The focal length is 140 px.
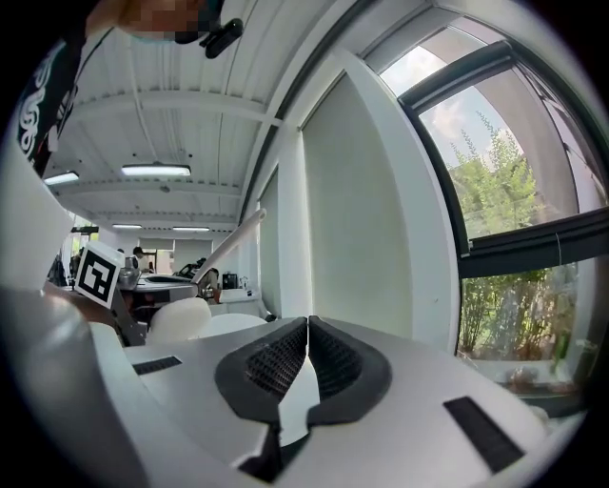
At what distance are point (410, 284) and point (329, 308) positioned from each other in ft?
1.87

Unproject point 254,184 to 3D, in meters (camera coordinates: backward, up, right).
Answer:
(-2.490, 1.150, -0.948)

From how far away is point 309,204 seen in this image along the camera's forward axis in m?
1.13

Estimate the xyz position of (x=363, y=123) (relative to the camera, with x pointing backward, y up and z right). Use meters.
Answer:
(-0.625, 0.678, 0.318)

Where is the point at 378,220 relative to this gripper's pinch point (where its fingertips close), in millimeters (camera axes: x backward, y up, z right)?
(-504, 169, 338)

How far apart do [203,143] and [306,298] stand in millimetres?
2519

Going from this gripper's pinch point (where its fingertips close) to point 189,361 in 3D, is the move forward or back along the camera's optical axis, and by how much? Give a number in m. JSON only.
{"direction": "back", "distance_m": 0.064}

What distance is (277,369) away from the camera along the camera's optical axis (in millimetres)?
68

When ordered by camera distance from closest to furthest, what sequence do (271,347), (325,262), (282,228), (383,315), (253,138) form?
1. (271,347)
2. (383,315)
3. (325,262)
4. (282,228)
5. (253,138)

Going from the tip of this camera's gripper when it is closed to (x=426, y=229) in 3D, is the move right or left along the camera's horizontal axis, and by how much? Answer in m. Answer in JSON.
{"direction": "right", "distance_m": 0.293}

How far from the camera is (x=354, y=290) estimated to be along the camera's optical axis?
73.8 cm

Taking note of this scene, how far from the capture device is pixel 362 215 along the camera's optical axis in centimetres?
69.3

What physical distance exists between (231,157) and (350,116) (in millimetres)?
2077

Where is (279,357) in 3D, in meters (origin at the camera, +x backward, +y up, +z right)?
(-0.069, -0.063, -0.015)

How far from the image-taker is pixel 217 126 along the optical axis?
1.41 m

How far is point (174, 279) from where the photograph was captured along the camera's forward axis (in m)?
0.18

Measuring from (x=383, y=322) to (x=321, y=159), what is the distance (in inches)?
43.45

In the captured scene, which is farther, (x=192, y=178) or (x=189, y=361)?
(x=192, y=178)

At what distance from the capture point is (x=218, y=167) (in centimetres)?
214.9

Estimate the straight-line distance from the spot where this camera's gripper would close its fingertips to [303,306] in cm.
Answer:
106.6

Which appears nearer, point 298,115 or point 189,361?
point 189,361

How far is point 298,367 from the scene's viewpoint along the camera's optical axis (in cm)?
8.7

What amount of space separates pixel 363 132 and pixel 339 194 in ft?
1.26

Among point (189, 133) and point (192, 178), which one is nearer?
point (189, 133)

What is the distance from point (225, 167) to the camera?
7.144 ft

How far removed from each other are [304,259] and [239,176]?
2.34 m

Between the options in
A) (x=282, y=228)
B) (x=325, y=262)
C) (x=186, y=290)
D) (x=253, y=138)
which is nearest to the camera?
(x=186, y=290)
